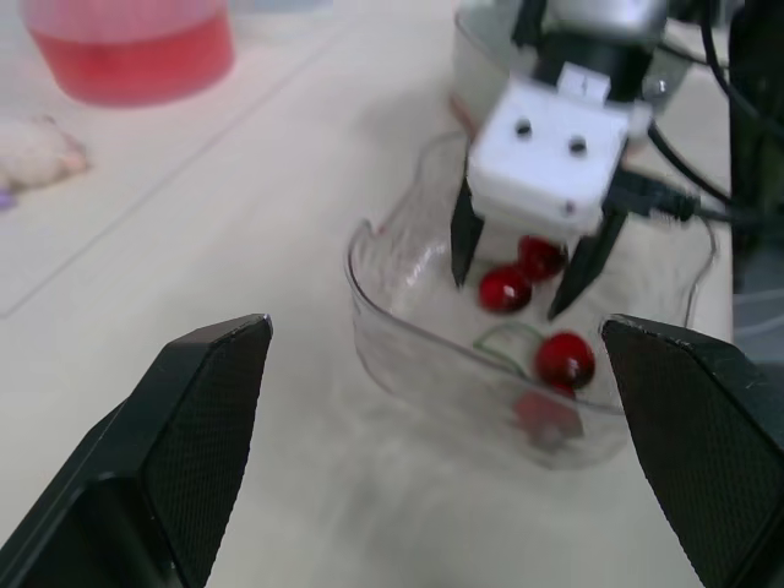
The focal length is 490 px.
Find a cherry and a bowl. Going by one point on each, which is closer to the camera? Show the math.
Cherry: at (505, 288), depth ≈ 26.7 cm
Bowl: at (398, 270), depth ≈ 29.9 cm
Comparison: 26.7 < 29.9
Closer: cherry
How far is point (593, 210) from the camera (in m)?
0.15
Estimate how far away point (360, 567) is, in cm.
19.6
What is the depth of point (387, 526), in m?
0.21
